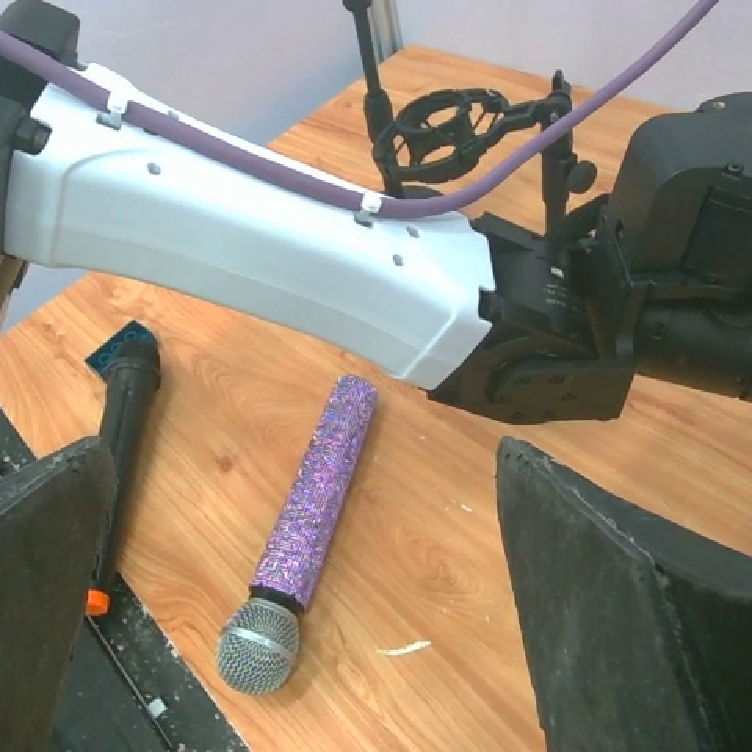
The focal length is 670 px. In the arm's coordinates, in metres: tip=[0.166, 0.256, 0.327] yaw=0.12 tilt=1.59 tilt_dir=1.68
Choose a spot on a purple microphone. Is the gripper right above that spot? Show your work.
Purple microphone: pixel (259, 638)
Going straight down, the gripper lands: below the image
Offset right in the image ≈ -0.103 m
Offset up in the image ≈ 0.060 m
Image right, in the arm's axes = (cos(yaw), sin(yaw)) = (cos(0.12), sin(0.12)) = (0.993, 0.120)
Image up, in the arm's axes = (-sin(yaw), cos(yaw)) = (-0.120, 0.993)
Move = offset right * image right + offset up * image up = -0.103 * (0.993, 0.120) + 0.060 * (-0.120, 0.993) = (-0.109, 0.047) m
Target = tip + move = (0.166, 0.256) + (-0.109, 0.047) = (0.057, 0.303) m
Length of the move = sqrt((-0.109)^2 + 0.047^2) = 0.119 m
Lined up (within 0.02 m)? 0.119 >= 0.02, so no
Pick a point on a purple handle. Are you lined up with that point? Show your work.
Purple handle: pixel (290, 563)
Going straight down, the gripper lands: below the image
Offset right in the image ≈ -0.087 m
Offset up in the image ≈ 0.109 m
Image right, in the arm's axes = (cos(yaw), sin(yaw)) = (cos(0.12), sin(0.12)) = (0.993, 0.120)
Image up, in the arm's axes = (-sin(yaw), cos(yaw)) = (-0.120, 0.993)
Move = offset right * image right + offset up * image up = -0.087 * (0.993, 0.120) + 0.109 * (-0.120, 0.993) = (-0.099, 0.098) m
Target = tip + move = (0.166, 0.256) + (-0.099, 0.098) = (0.067, 0.354) m
Length of the move = sqrt((-0.099)^2 + 0.098^2) = 0.139 m
Lined up (within 0.02 m)? 0.139 >= 0.02, so no
